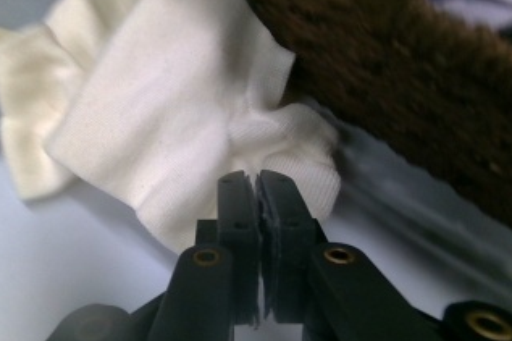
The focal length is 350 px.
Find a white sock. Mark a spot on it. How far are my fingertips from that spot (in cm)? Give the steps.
Where the fingertips would meet: pixel (249, 199), depth ≈ 11.2 cm
White sock: pixel (176, 120), depth ≈ 11.3 cm
Ahead = object depth - fingertip depth = 11.3 - 11.2 = 0.1 cm
Right of the fingertips ≈ -2.3 cm
Down from the fingertips ≈ -2.5 cm
Distance = √(ahead² + right² + down²) = √(0.1² + (-2.3)² + (-2.5)²) = 3.4 cm
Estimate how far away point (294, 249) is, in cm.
7.3
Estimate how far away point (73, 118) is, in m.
0.111
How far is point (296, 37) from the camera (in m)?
0.128
